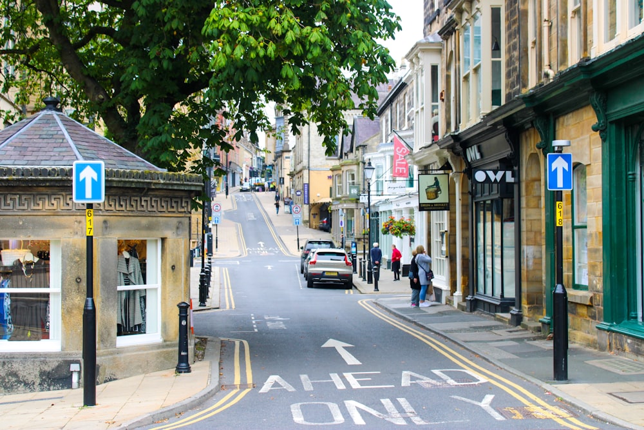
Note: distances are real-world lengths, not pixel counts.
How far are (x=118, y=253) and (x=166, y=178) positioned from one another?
1445 millimetres

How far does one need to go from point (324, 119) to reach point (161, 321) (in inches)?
253

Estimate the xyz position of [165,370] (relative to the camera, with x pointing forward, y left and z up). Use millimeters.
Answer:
(11484, 2627, -2611)

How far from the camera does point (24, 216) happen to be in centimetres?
1037

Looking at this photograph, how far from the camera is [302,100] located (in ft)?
49.8

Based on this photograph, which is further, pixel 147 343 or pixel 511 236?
pixel 511 236

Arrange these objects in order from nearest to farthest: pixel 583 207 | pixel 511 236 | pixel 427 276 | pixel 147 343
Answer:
1. pixel 147 343
2. pixel 583 207
3. pixel 511 236
4. pixel 427 276

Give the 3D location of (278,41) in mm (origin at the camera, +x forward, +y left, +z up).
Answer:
(12430, 791, 3154)

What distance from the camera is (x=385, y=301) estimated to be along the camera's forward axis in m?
24.1

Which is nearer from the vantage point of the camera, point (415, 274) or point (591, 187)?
point (591, 187)

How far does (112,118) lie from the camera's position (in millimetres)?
15172

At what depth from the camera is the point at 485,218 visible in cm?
1873

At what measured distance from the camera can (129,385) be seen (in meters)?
10.4

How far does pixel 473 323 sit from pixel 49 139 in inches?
429

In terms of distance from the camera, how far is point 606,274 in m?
12.0

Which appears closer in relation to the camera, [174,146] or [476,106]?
[174,146]

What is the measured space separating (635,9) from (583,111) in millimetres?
2169

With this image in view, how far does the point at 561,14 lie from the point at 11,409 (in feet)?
39.4

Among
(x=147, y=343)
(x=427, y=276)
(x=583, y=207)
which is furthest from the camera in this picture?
(x=427, y=276)

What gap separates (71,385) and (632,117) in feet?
32.9

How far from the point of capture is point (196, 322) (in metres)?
19.5

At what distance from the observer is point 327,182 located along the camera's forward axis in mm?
76625

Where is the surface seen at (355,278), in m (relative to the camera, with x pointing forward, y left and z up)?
(35.59, -1.73, -3.32)
